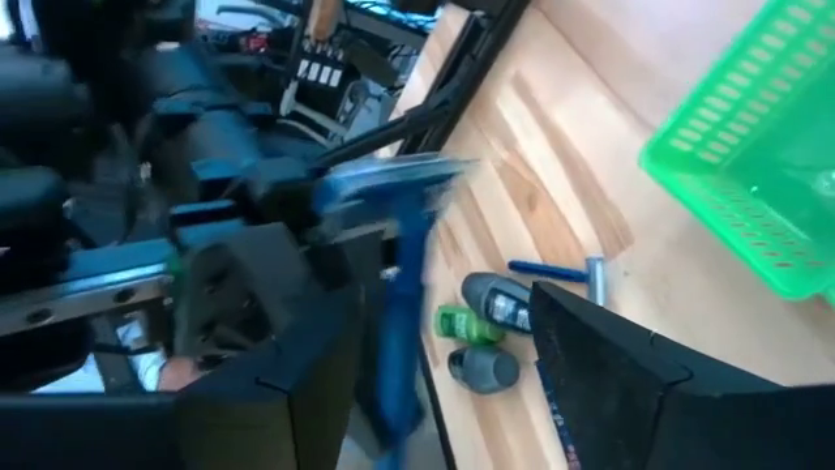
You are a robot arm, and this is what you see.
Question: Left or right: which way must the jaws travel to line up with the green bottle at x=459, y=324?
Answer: Confirmed: right.

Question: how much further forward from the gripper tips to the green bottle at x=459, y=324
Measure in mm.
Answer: 293 millimetres.

